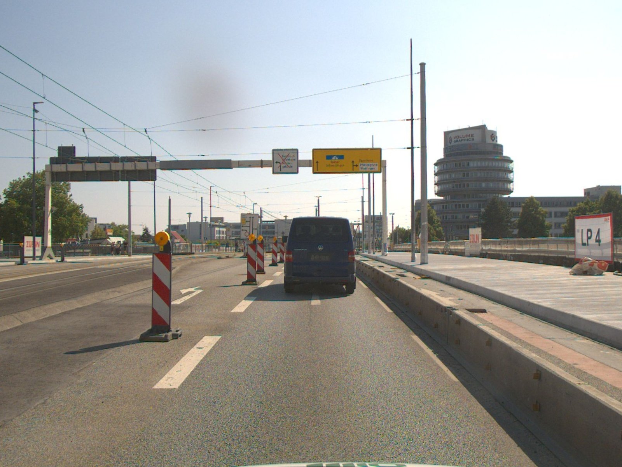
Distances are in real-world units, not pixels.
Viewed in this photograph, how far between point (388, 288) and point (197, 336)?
269 inches

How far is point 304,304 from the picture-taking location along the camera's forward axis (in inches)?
535

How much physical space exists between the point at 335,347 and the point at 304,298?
6410 millimetres

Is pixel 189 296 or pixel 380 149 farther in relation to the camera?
pixel 380 149

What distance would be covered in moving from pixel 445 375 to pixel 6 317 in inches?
277

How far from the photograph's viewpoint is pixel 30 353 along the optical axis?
309 inches

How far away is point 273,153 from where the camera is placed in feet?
173

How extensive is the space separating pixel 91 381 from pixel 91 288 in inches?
378

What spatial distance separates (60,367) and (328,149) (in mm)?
46430

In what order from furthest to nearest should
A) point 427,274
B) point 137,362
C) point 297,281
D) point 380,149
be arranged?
1. point 380,149
2. point 427,274
3. point 297,281
4. point 137,362

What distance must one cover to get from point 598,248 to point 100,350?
2048 cm

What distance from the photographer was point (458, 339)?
7743 millimetres

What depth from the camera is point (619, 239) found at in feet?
72.5

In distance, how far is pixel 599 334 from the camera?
10.0m

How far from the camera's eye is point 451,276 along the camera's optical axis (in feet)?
69.2

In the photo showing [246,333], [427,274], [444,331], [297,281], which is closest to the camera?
[444,331]

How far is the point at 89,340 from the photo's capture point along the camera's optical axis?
9064 millimetres

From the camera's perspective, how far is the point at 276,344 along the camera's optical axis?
8.70 meters

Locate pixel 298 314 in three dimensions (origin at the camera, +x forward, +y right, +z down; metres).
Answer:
(11.87, -0.24, 1.46)

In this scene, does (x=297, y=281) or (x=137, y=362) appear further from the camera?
(x=297, y=281)

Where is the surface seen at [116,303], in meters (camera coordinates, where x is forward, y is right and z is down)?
(13.43, -4.14, 1.42)

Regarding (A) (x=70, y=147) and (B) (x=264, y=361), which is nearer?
(B) (x=264, y=361)

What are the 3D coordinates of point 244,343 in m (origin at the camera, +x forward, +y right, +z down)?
(8.71, -0.92, 1.45)
